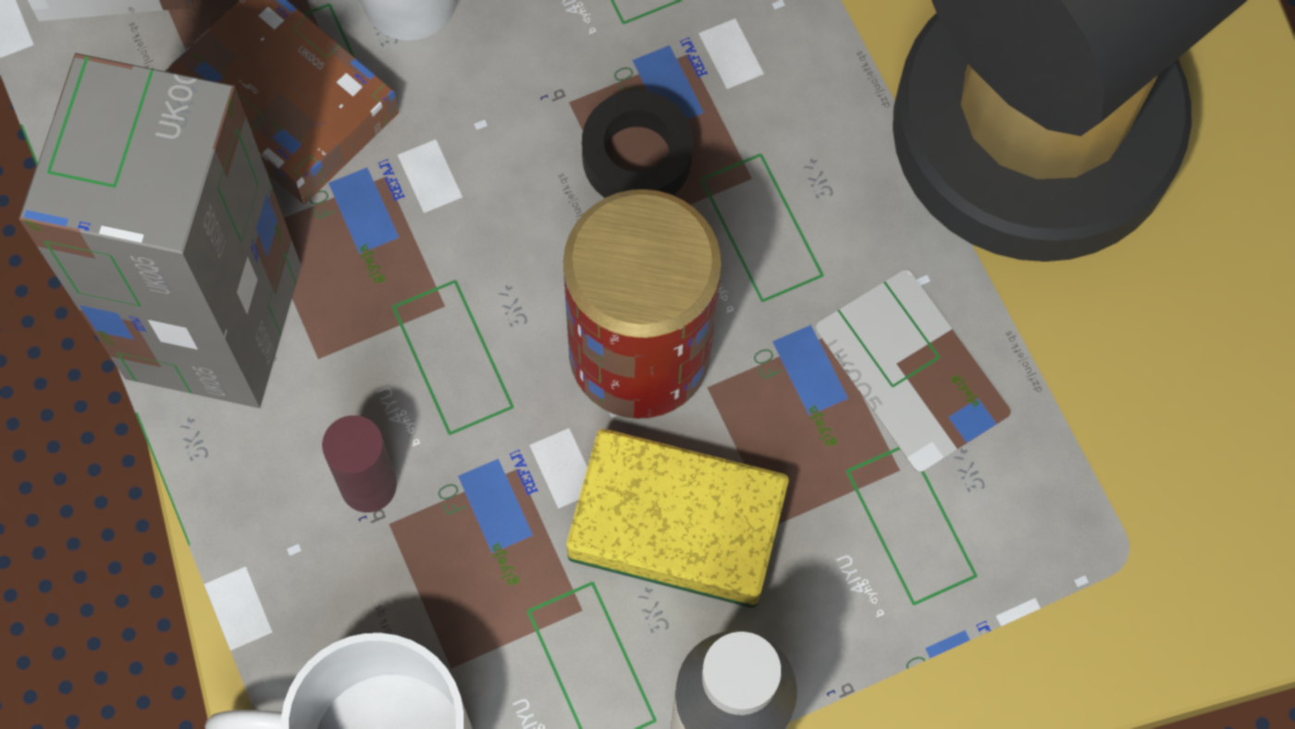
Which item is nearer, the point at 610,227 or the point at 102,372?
the point at 610,227

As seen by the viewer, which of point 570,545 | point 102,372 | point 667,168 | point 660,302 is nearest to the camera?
point 660,302

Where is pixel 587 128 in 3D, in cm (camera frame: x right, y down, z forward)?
(-2.8, -11.2, 106.4)

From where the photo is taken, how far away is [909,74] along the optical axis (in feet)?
3.471

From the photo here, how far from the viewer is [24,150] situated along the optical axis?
75.80 inches

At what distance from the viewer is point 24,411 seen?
185.0 cm

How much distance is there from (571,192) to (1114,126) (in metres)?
0.257

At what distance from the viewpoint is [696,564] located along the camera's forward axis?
988 mm

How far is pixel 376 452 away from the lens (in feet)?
3.158

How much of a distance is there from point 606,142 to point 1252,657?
15.09 inches

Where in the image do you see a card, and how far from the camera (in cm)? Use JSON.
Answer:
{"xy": [913, 370], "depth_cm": 104.6}

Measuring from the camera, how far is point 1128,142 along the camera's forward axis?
104.8 centimetres

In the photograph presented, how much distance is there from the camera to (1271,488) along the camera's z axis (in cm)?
103.1

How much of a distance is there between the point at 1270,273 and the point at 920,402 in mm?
181

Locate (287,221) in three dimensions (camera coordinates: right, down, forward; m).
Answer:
(-0.172, -0.068, 1.067)

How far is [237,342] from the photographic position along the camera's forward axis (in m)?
0.966

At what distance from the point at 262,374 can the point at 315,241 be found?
2.98 inches

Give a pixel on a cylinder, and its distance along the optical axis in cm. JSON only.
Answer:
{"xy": [360, 463], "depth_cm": 96.1}

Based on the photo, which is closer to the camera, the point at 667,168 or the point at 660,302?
the point at 660,302
